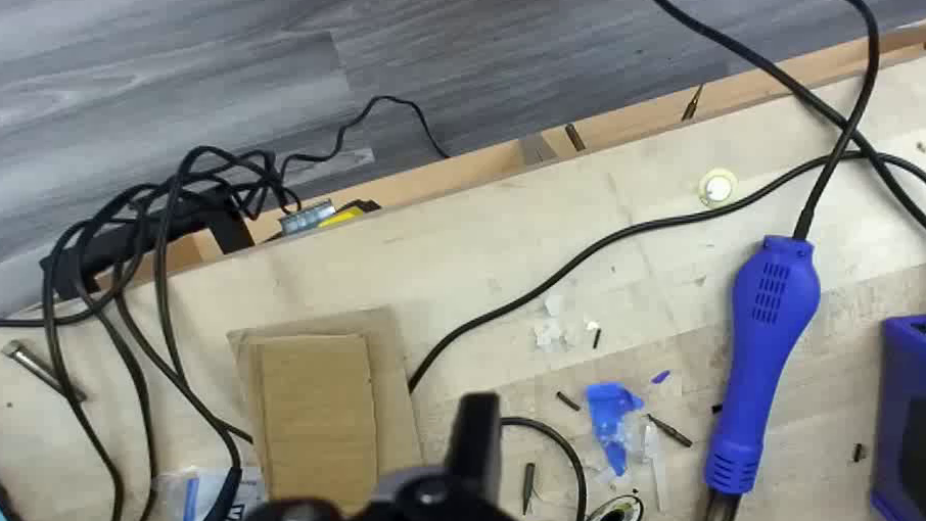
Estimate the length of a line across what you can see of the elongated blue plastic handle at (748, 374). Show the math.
True span ~ 18.2 cm
Endpoints: (711, 486), (794, 239)
Span in pixels = sqrt((794 - 711)**2 + (486 - 239)**2) = 261 px
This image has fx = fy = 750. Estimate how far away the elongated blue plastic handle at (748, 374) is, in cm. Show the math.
Depth = focal length * true span / span in pixels = 750 * 18.2 / 261 = 52.3 cm
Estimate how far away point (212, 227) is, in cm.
67.9
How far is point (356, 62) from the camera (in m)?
1.32
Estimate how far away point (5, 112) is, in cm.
130.3
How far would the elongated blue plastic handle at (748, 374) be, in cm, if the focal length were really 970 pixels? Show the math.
Depth = focal length * true span / span in pixels = 970 * 18.2 / 261 = 67.6 cm
